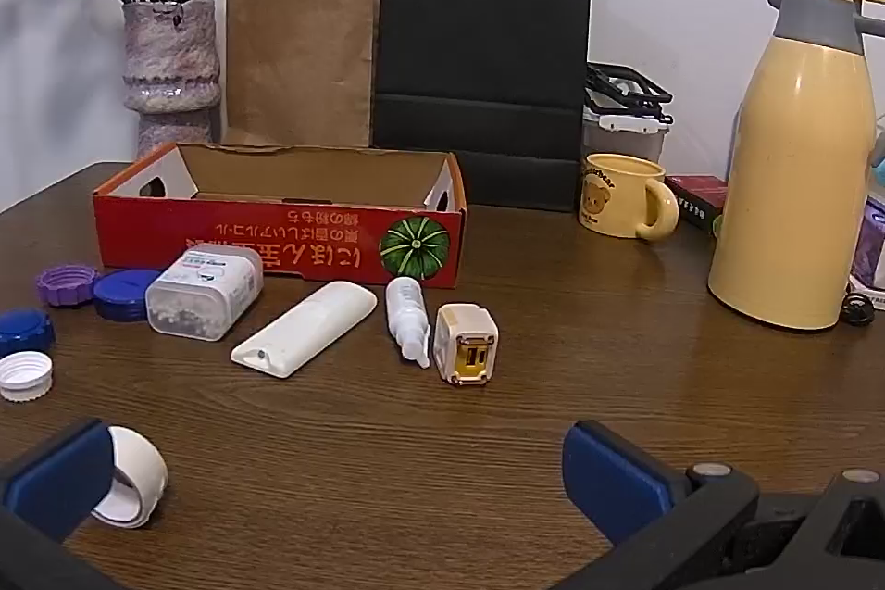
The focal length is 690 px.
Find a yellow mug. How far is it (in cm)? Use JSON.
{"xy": [624, 193], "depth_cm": 72.5}
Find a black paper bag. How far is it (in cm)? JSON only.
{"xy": [479, 55], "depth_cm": 78.8}
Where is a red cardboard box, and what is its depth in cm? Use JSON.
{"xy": [320, 214], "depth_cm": 57.8}
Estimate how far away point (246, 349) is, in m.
0.465
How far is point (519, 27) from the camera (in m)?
0.766
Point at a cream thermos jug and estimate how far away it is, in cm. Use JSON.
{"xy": [803, 156], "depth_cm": 48.0}
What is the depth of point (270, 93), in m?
0.897
